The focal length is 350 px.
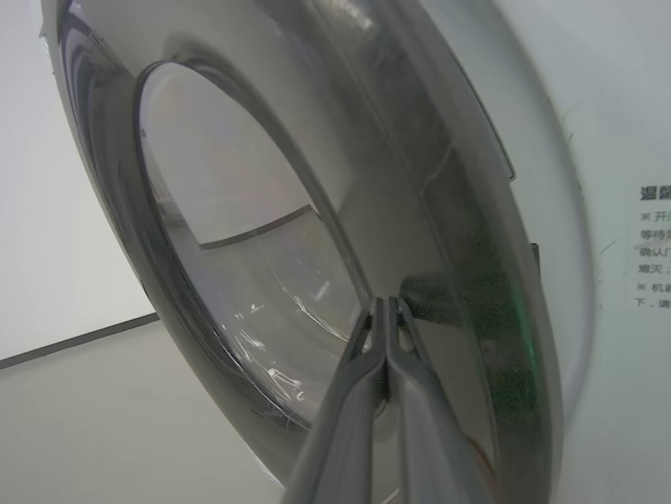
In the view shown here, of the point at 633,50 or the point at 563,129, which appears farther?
the point at 563,129

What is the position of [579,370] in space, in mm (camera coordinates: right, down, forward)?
(111, 54, 143)

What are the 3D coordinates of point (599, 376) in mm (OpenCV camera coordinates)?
(114, 54, 134)

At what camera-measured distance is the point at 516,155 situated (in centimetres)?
13.7

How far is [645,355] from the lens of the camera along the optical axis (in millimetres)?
118

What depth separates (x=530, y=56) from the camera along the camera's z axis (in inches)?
4.24

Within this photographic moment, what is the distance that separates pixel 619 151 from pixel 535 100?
34 mm

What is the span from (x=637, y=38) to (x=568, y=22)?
0.02m

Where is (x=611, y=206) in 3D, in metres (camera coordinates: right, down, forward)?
(0.096, -0.016, 0.107)

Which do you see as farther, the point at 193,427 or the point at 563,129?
the point at 193,427

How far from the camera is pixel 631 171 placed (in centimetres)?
10.0

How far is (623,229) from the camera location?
0.353 feet

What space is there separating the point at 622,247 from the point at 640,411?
76mm

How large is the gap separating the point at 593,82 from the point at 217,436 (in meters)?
0.91

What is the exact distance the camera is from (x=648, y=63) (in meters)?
0.09

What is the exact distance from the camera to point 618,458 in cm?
14.2

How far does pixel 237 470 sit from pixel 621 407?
2.464 ft

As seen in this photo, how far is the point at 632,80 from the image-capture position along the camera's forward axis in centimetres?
9.1

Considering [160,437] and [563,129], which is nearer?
[563,129]

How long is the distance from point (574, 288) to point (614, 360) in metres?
0.03

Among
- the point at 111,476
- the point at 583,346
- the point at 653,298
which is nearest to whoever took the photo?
the point at 653,298

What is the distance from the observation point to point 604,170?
0.10m

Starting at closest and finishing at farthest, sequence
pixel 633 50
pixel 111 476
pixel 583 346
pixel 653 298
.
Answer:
1. pixel 633 50
2. pixel 653 298
3. pixel 583 346
4. pixel 111 476
